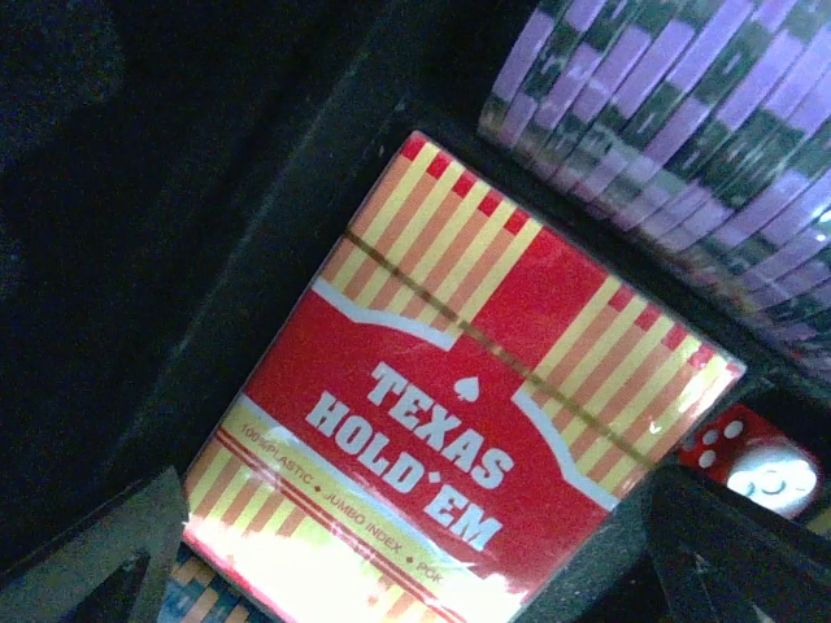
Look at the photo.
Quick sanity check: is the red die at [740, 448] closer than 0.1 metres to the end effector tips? yes
